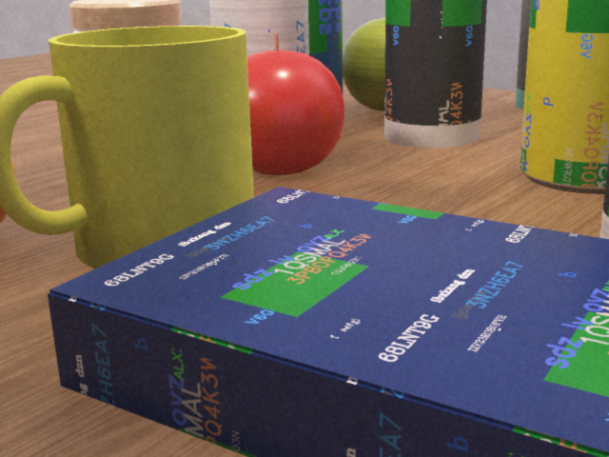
> How far does the mug @ (138, 134) sit from pixel (194, 161), in m?
0.025 meters
> Depth-wise, which is further back, pixel (312, 17) or pixel (194, 161)?
pixel (312, 17)
> Give me the range from the camera to the mug @ (138, 134). (in m)
0.314 meters
> How far back from the lens is pixel (62, 27), in m?
3.151 meters
> what is distance of pixel (82, 26) to the camera
(in m)
0.429 meters
> pixel (247, 275) vs pixel (339, 410), which is further away
pixel (247, 275)
> I need to know: is pixel (585, 135) over 1 meter from the camera? Yes or no?
no
